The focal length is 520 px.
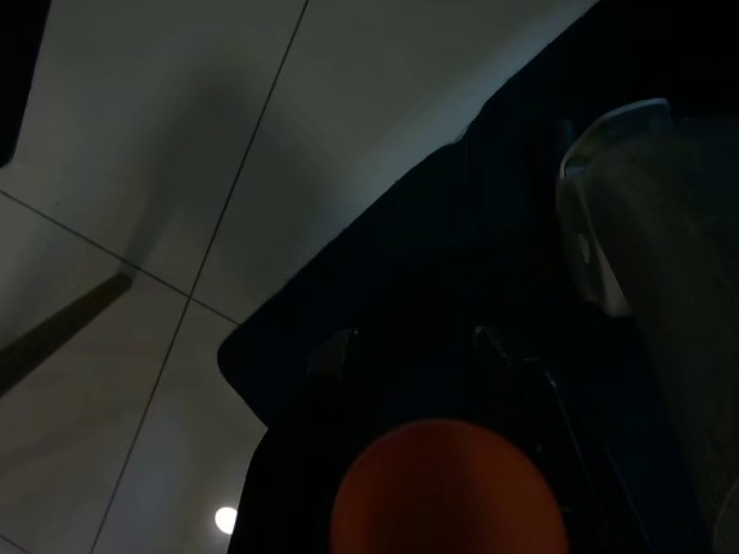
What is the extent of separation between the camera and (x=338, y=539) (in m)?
0.06

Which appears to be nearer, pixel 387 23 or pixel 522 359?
pixel 522 359

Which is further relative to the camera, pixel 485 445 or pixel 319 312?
pixel 319 312

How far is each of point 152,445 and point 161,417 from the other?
0.174 feet

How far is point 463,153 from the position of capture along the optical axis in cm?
51.9

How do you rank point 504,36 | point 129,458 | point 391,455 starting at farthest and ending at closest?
1. point 129,458
2. point 504,36
3. point 391,455

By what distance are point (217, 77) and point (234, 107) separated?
0.04m

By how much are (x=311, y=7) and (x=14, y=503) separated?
844 millimetres

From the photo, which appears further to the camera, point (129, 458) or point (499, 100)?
point (129, 458)

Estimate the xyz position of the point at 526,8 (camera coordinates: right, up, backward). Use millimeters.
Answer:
(147, 252, -482)

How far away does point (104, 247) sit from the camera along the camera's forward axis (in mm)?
640

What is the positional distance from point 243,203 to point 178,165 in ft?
0.29

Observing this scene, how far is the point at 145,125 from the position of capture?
1.931 ft

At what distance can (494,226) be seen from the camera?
0.52 meters

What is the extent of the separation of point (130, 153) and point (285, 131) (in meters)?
0.19

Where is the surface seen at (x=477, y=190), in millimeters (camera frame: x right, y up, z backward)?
(110, 87, -522)

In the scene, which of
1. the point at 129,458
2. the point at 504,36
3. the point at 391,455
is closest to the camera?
the point at 391,455

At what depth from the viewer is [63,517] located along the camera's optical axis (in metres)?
0.79

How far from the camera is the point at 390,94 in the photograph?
52.7 centimetres

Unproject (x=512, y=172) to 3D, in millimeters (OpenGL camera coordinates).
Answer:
(142, 103, -511)

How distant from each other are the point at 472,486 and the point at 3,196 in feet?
2.50

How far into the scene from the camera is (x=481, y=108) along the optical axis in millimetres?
510

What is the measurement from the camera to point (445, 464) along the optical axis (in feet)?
0.21
